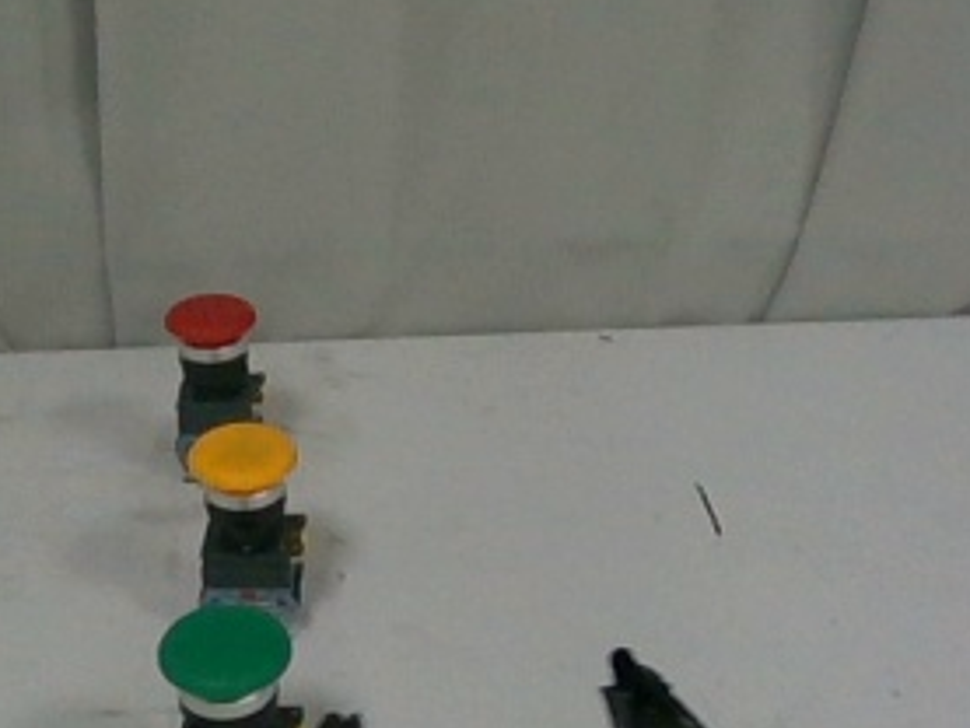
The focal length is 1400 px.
Measure how far the green button near (222, 652) and the red button near (204, 320) are from each other. In inches, please. No need to be exact.
8
What's the distance from my viewpoint to the red button near (204, 320)? In inches, please. No need to be exact.
23
Please compare the green button near (222, 652) and the yellow button near (236, 460) and say which is nearer to the camera.
green button
is the green button near (222, 652) over 0.61 in wide
yes
